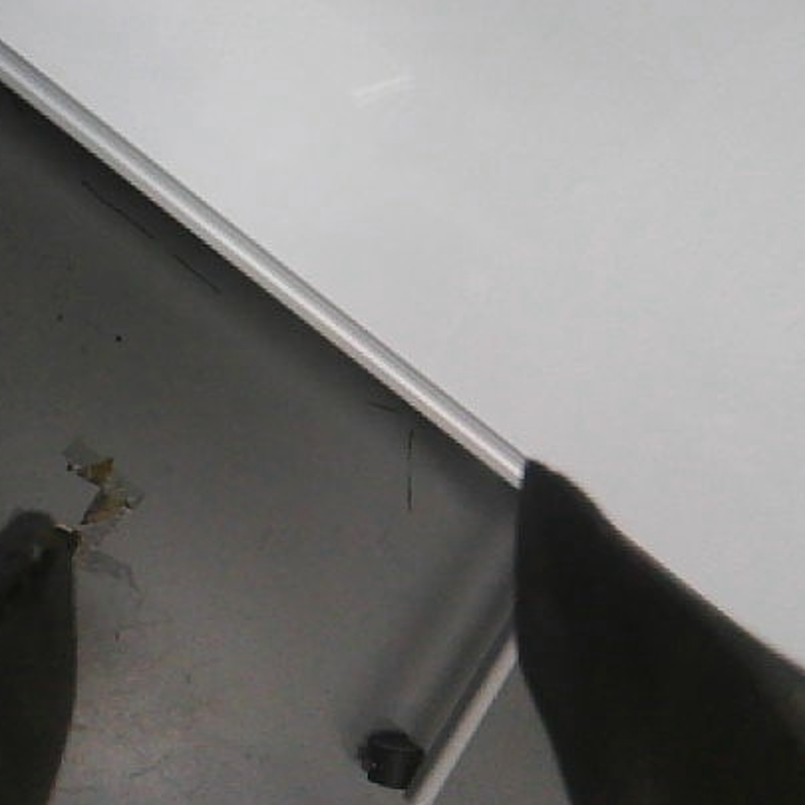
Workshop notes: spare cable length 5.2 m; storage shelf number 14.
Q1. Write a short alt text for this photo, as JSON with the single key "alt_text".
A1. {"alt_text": "Two dark gripper fingers near a pale panel with a shiny metallic edge, above a scuffed grey surface"}

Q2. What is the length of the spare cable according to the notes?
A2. The notes give the spare cable's length as 5.2 m.

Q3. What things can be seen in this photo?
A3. There are two dark gripper fingers, a pale panel with a shiny edge, a scuffed grey surface, a torn brownish and clear scrap or residue, and a small black object.

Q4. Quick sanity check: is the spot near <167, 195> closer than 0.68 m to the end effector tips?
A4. yes

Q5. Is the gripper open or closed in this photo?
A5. The gripper looks open, with its two dark fingers well apart.

